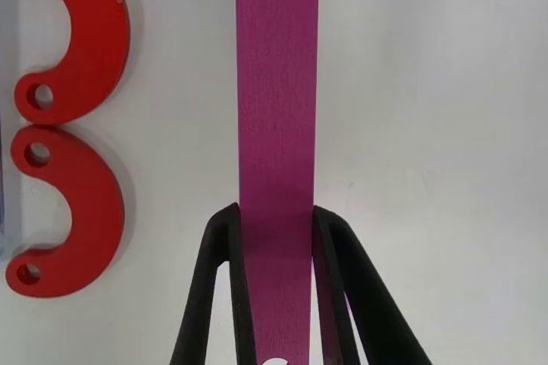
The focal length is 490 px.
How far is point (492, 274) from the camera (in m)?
0.226
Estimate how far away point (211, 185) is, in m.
0.205
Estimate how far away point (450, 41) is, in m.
0.193
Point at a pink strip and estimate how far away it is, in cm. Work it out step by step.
Pixel: (275, 189)
Endpoints: (239, 186), (313, 186)
Span in pixels = 313 - 239 = 74 px
Actual span ~ 1.8 cm
Depth = focal length * actual span / span in pixels = 490 * 1.8 / 74 = 11.9 cm
